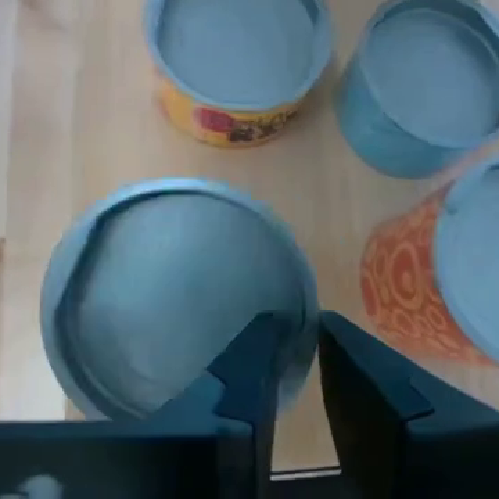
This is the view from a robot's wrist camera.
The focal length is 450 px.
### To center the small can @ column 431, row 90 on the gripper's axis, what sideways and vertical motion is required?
Right by 53 mm and up by 56 mm.

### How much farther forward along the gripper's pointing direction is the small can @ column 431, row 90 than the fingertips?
74 mm.

